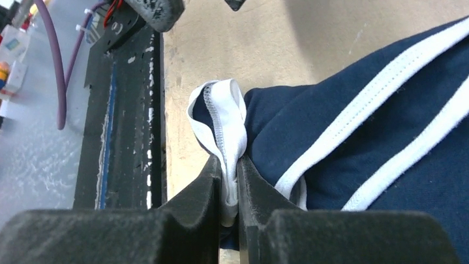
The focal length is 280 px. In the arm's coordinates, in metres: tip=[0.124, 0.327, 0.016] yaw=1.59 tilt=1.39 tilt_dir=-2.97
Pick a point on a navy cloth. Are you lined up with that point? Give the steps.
Navy cloth: at (451, 185)
Spot straight below the gripper: (229, 159)
Error right in the picture: about 0.089 m
Error up in the picture: about -0.029 m
Picture right, in the arm's axes = (cos(yaw), sin(yaw)) = (cos(1.59), sin(1.59)) = (-0.019, 1.000)
Picture up, in the arm's axes = (-sin(yaw), cos(yaw)) = (-1.000, -0.019)
Move = error right * picture right + error up * picture up = 0.089 * (-0.019, 1.000) + (-0.029) * (-1.000, -0.019) = (0.027, 0.090) m
Target = tip + move = (0.124, 0.327) + (0.027, 0.090) = (0.151, 0.417) m
Distance to move = sqrt(0.027^2 + 0.090^2) = 0.094 m
Lined up (within 0.02 m)? 0.094 >= 0.02, so no
